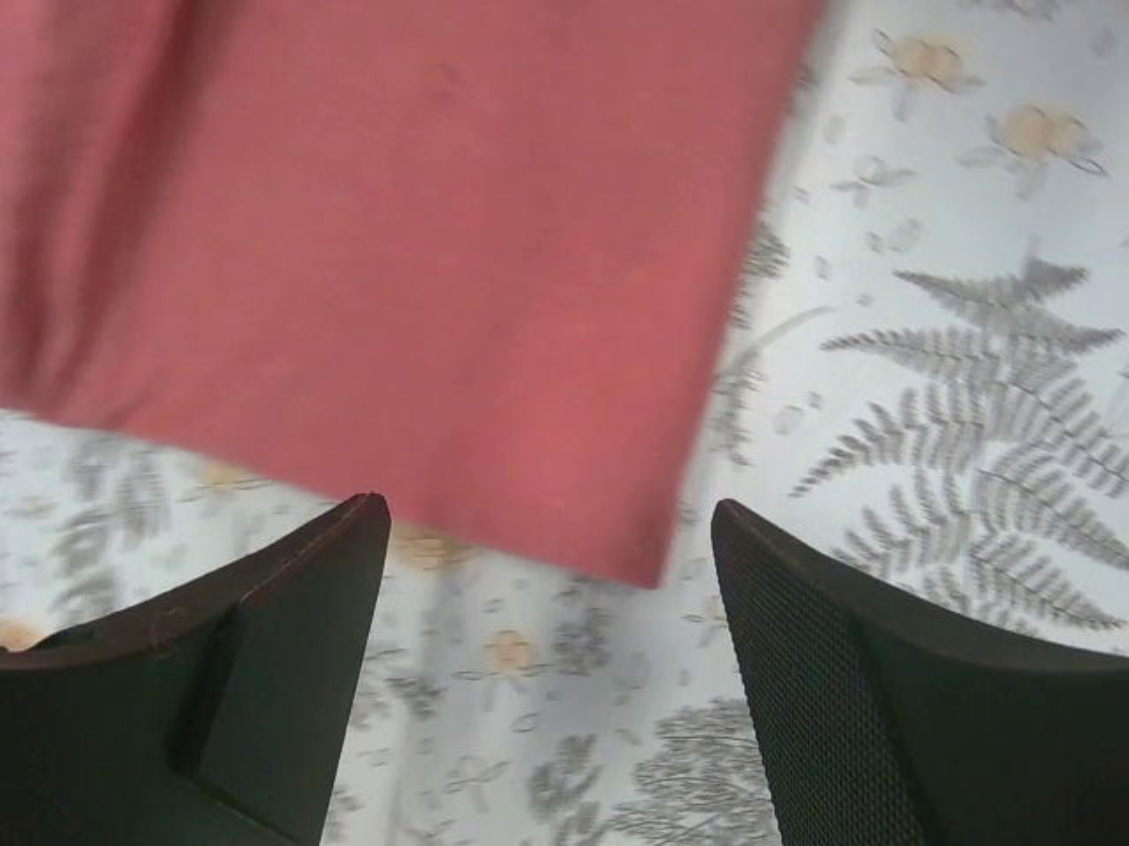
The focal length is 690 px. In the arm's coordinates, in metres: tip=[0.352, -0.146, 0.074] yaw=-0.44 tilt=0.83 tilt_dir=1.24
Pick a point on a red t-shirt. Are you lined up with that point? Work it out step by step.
Red t-shirt: at (408, 247)
Going straight down, the gripper lands at: (569, 479)
Offset right in the image ≈ -0.048 m
Offset up in the image ≈ 0.068 m
Image right, in the arm's axes = (cos(yaw), sin(yaw)) = (cos(-0.44), sin(-0.44)) = (0.905, -0.426)
Image up, in the arm's axes = (-sin(yaw), cos(yaw)) = (0.426, 0.905)
Move = offset right × image right + offset up × image up = -0.048 × (0.905, -0.426) + 0.068 × (0.426, 0.905) = (-0.014, 0.082) m
New position = tip + move = (0.352, -0.146) + (-0.014, 0.082) = (0.338, -0.064) m
Length of the move = √((-0.014)² + 0.082²) = 0.083 m
Lined up (within 0.02 m)? 0.083 ≥ 0.02, so no
